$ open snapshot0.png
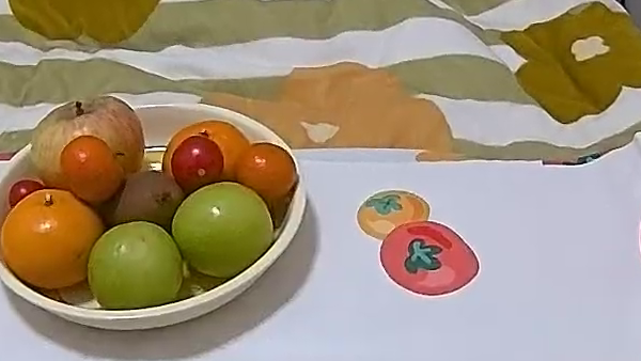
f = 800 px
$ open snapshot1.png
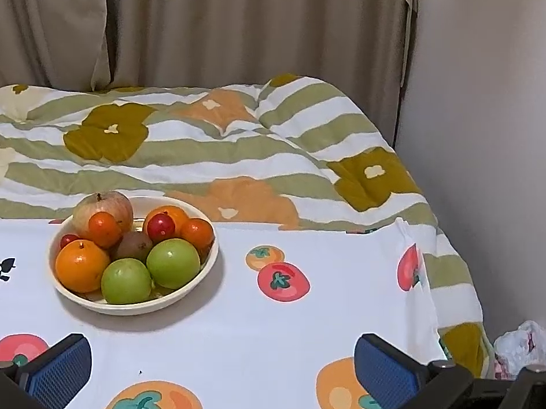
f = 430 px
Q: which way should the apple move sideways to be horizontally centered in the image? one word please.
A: right
